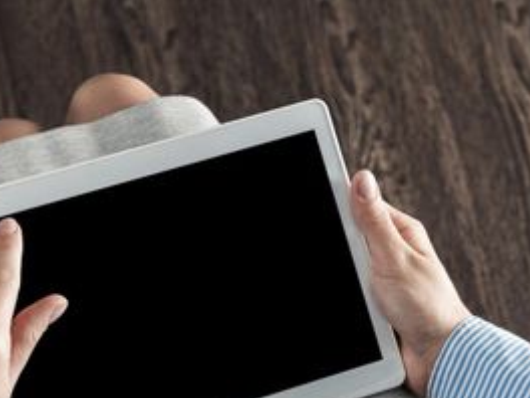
What's the camera depth reading for the tablet near 177,298? Tell me briefly. -> Maybe 40.4 inches.
